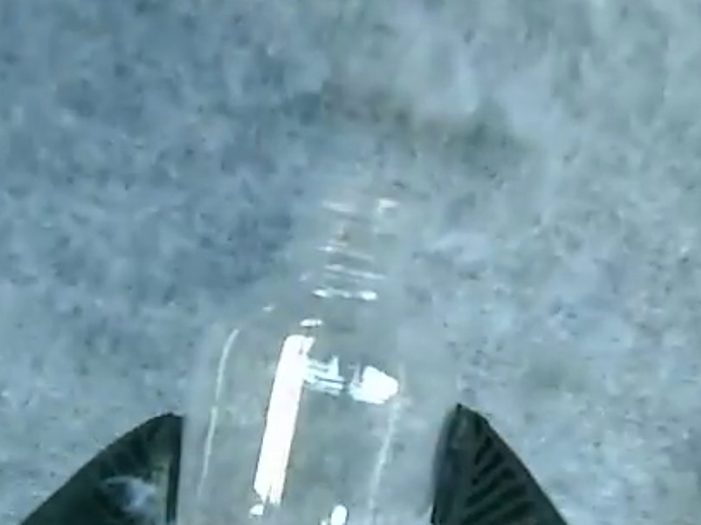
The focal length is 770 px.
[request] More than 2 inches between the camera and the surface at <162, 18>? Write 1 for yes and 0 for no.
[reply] 1
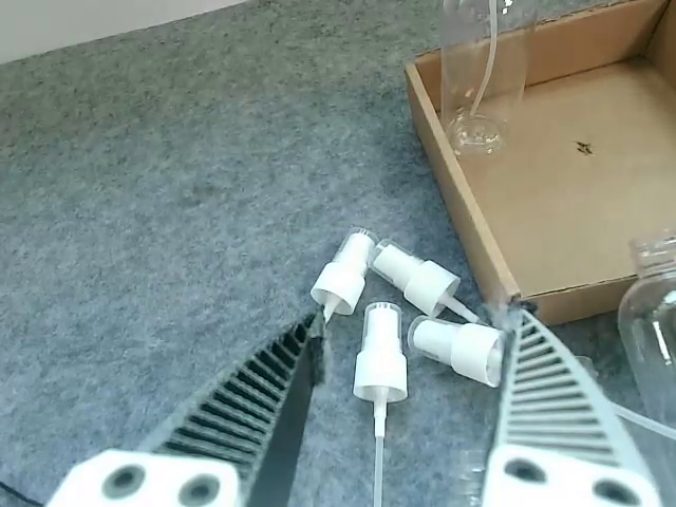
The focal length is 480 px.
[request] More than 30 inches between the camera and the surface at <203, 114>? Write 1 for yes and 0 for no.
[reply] 0
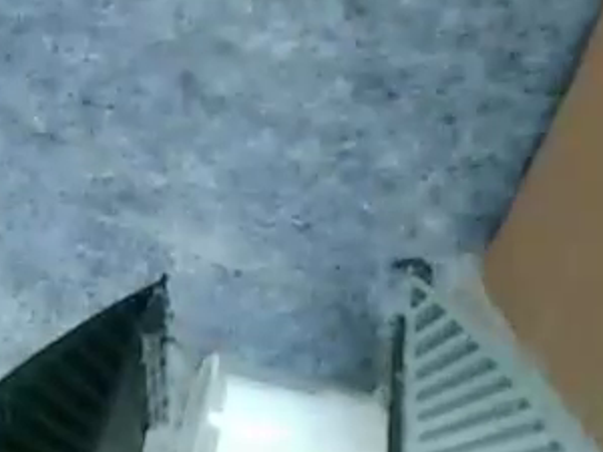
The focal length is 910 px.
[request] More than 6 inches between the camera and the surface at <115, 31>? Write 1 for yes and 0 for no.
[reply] 0
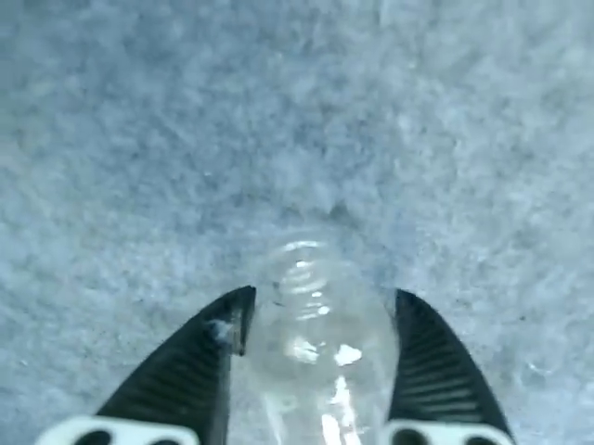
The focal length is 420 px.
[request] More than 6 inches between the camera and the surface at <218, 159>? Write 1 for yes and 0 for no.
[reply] 0
